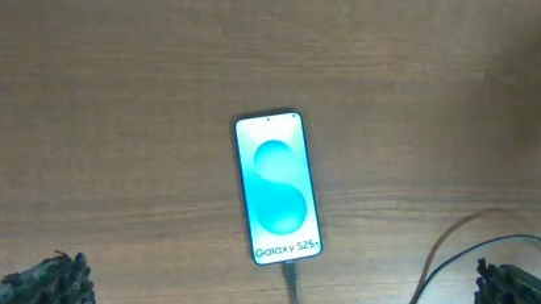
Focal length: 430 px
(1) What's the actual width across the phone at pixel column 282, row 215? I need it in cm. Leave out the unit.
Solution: 7.3
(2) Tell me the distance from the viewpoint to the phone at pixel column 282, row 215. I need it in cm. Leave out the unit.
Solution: 46.0
